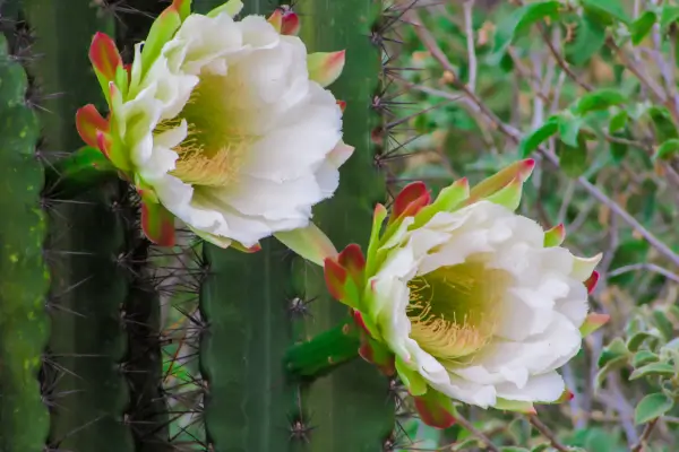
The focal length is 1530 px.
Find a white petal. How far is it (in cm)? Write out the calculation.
Location: (267, 197)
Edges: (202, 194), (323, 197)
Span in pixels = sqrt((323 - 202)^2 + (197 - 194)^2) = 121 px
Real span ≈ 6.9 cm
Depth = focal length * real span / span in pixels = 1530 * 6.9 / 121 = 87.2 cm
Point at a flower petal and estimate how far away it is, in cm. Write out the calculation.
Location: (534, 389)
Edges: (498, 393), (564, 385)
Span in pixels = sqrt((564 - 498)^2 + (393 - 385)^2) = 66 px
Real span ≈ 3.8 cm
Depth = focal length * real span / span in pixels = 1530 * 3.8 / 66 = 88.1 cm
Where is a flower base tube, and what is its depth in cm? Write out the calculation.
Location: (78, 173)
Edges: (45, 185), (110, 162)
Span in pixels = sqrt((110 - 45)^2 + (185 - 162)^2) = 69 px
Real span ≈ 4.1 cm
Depth = focal length * real span / span in pixels = 1530 * 4.1 / 69 = 90.9 cm
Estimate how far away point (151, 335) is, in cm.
101.4
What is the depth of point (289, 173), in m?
0.873
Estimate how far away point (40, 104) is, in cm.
93.4
